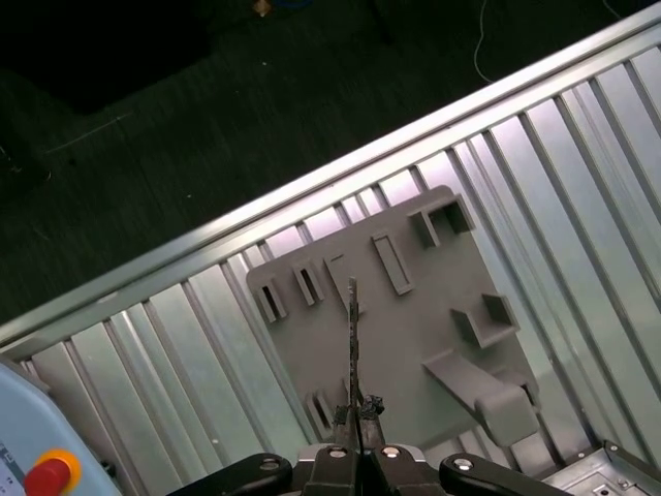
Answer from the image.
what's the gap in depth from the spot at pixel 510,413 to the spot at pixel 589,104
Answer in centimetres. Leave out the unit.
15.6
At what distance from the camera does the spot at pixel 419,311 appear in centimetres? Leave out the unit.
37.6
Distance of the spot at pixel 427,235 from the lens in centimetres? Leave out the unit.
35.3
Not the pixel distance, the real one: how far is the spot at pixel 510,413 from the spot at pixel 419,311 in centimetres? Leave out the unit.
14.6
